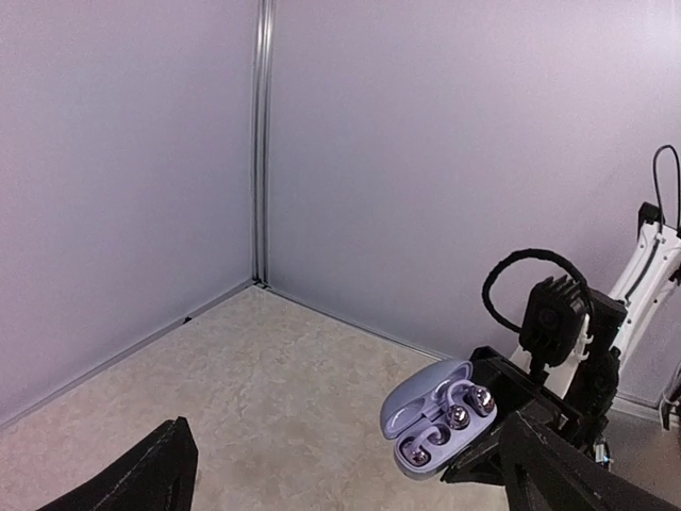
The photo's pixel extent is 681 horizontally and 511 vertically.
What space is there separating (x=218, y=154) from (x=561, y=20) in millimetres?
716

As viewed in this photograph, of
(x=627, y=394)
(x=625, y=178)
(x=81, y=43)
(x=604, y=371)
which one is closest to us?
(x=604, y=371)

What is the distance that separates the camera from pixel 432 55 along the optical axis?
59.8 cm

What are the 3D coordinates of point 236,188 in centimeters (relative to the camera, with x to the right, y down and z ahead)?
(-24.4, -15.6, 84.3)

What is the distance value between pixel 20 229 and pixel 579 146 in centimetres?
90.5

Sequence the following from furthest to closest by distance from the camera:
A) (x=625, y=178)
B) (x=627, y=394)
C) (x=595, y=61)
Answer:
(x=627, y=394), (x=625, y=178), (x=595, y=61)

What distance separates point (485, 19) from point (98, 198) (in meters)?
0.73

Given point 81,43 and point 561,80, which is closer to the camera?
point 81,43

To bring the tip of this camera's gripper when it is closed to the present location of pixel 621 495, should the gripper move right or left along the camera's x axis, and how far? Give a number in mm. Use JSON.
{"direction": "right", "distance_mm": 52}

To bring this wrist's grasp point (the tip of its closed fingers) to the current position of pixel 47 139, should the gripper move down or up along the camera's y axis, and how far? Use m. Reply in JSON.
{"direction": "up", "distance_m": 0.228}

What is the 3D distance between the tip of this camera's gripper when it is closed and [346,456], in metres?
0.47

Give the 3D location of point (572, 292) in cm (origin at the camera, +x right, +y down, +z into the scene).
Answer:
(13.5, 2.1, 19.0)

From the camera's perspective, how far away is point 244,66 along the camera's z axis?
29.00 inches

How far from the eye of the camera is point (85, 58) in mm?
437

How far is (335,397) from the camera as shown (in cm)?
60.6

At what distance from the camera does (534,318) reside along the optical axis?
20.7 centimetres

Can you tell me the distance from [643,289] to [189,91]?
0.79 metres

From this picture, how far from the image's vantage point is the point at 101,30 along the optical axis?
1.443 ft

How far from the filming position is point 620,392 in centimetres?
59.0

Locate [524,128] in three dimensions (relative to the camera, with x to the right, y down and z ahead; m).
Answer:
(0.310, -0.217, 0.563)

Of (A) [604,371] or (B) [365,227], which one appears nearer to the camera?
(A) [604,371]

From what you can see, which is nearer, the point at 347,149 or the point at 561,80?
the point at 561,80

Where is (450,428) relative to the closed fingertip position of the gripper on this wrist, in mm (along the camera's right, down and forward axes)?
(54, 37, 79)

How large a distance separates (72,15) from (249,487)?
739mm

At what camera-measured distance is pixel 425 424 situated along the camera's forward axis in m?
0.18

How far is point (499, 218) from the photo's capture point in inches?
25.14

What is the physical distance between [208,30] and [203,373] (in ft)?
2.15
